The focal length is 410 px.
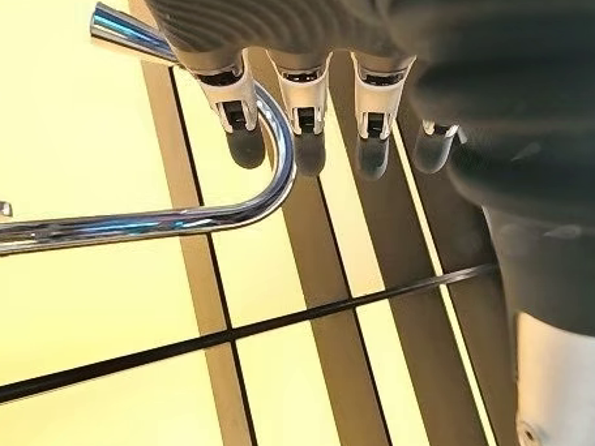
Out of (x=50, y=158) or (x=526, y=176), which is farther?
(x=50, y=158)

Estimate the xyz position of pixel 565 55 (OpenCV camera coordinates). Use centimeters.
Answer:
(3.1, -1.9, 4.6)

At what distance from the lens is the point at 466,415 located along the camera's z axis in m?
0.670

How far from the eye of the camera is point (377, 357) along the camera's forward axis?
27.24 inches

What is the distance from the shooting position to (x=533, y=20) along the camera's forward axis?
46mm

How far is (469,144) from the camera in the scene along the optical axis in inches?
2.41

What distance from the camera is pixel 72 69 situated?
0.666m

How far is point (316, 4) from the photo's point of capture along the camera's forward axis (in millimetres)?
76

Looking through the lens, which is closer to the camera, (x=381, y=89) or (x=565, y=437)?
(x=565, y=437)

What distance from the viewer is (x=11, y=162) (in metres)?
0.583

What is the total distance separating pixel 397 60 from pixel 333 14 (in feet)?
0.164

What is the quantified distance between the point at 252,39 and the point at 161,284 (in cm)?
54.8

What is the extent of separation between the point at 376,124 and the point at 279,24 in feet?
0.313

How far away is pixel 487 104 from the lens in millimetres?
54

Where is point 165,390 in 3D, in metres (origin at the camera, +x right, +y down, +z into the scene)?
(-0.174, 0.222, 0.542)

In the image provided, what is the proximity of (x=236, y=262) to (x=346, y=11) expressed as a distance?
60.1 cm

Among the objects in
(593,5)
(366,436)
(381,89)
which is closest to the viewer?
(593,5)
